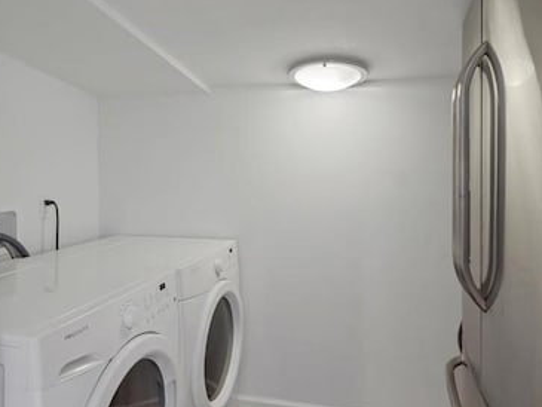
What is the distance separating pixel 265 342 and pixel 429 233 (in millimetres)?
1033

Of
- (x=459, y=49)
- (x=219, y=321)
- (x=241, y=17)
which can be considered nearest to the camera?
(x=241, y=17)

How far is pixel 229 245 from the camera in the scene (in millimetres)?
2194

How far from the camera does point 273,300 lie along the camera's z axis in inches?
93.9

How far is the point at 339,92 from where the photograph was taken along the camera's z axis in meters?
2.19

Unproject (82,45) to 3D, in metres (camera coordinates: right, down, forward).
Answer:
(-0.72, -0.61, 1.60)

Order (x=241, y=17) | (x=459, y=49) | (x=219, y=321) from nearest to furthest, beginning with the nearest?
(x=241, y=17), (x=459, y=49), (x=219, y=321)

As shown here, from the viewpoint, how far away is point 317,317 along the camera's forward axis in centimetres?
235

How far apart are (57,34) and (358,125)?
141 cm

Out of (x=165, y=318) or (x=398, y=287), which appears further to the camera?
(x=398, y=287)

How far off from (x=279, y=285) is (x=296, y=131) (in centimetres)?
82

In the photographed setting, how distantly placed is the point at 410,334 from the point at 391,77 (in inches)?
50.3

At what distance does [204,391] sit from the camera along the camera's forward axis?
1.77 meters

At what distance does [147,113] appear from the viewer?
238cm

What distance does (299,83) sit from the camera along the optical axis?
2118mm

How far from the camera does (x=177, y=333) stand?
156 centimetres

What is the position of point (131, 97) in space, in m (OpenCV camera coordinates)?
(-0.79, -0.60, 2.38)

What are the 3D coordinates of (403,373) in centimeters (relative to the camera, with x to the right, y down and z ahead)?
(66, 84, 229)

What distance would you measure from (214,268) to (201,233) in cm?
48

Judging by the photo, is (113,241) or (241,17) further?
(113,241)

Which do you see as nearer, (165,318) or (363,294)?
(165,318)

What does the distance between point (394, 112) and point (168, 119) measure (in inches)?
47.3

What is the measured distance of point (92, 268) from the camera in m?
1.60
